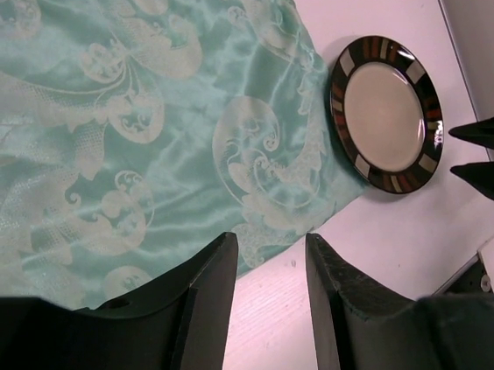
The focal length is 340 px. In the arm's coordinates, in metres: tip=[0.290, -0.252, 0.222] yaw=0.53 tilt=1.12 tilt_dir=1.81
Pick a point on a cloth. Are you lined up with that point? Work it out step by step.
Cloth: pixel (164, 124)
Spot straight below the gripper: (168, 247)
Error right in the image ≈ -0.010 m
Error up in the image ≈ 0.119 m
Image right, in the arm's axes = (cos(yaw), sin(yaw)) = (cos(0.53), sin(0.53)) = (0.863, 0.506)
Image up, in the arm's axes = (-sin(yaw), cos(yaw)) = (-0.506, 0.863)
Move = error right × image right + error up × image up = -0.010 × (0.863, 0.506) + 0.119 × (-0.506, 0.863) = (-0.069, 0.098) m
Target = tip + move = (0.290, -0.252) + (-0.069, 0.098) = (0.221, -0.154) m
Length of the move = √((-0.069)² + 0.098²) = 0.120 m
Lined up (within 0.02 m)? 0.120 ≥ 0.02, so no
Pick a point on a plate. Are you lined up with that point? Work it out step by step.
Plate: pixel (386, 111)
Spot straight below the gripper: (168, 247)
Error right in the image ≈ 0.302 m
Error up in the image ≈ 0.200 m
Image right, in the arm's axes = (cos(yaw), sin(yaw)) = (cos(0.53), sin(0.53)) = (0.863, 0.506)
Image up, in the arm's axes = (-sin(yaw), cos(yaw)) = (-0.506, 0.863)
Move = error right × image right + error up × image up = 0.302 × (0.863, 0.506) + 0.200 × (-0.506, 0.863) = (0.159, 0.325) m
Target = tip + move = (0.290, -0.252) + (0.159, 0.325) = (0.449, 0.073) m
Length of the move = √(0.159² + 0.325²) = 0.362 m
Lined up (within 0.02 m)? 0.362 ≥ 0.02, so no
